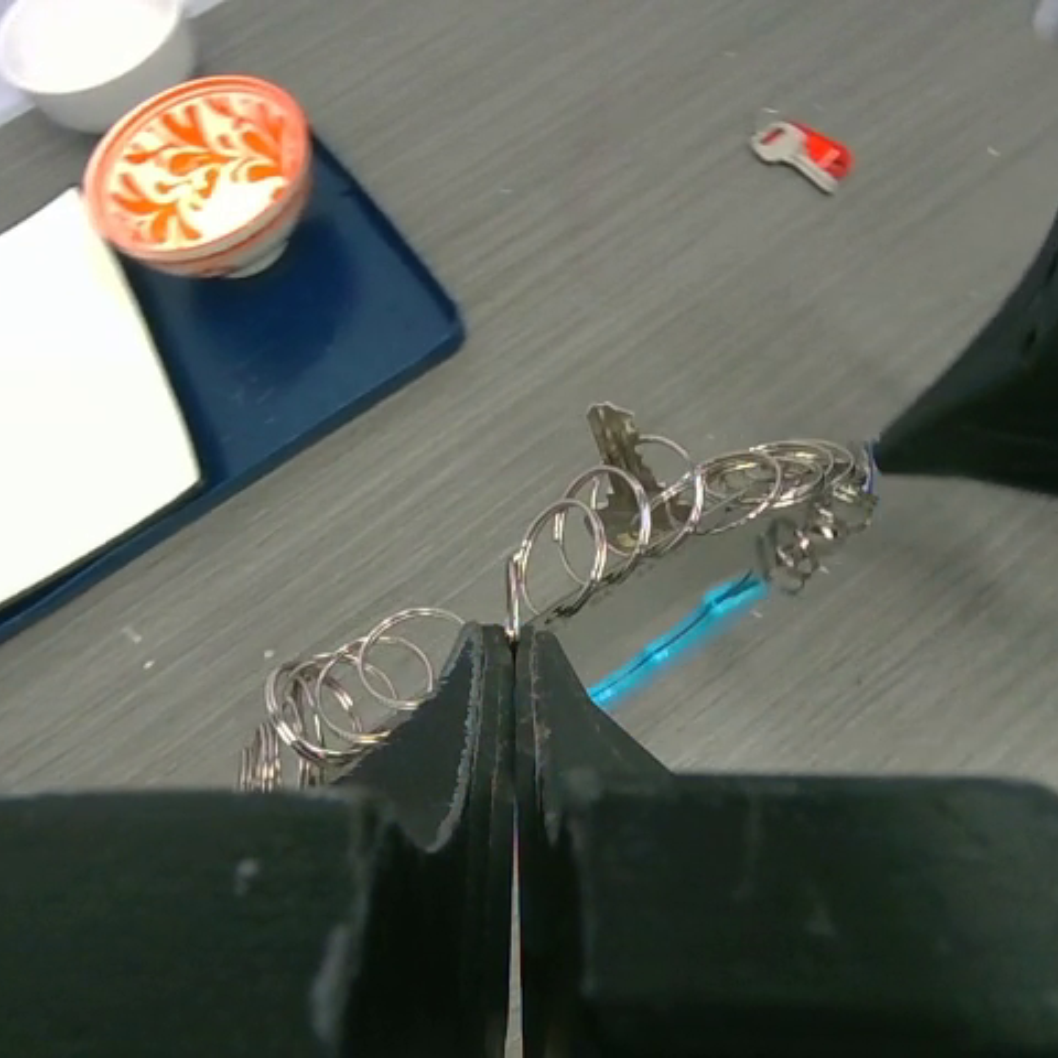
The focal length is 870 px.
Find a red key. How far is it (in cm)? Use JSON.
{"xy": [801, 148], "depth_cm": 44.2}
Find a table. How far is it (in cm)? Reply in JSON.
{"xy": [816, 748], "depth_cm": 33.1}
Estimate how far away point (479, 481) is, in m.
0.39
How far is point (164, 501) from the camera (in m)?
0.39
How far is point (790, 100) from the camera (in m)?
0.46
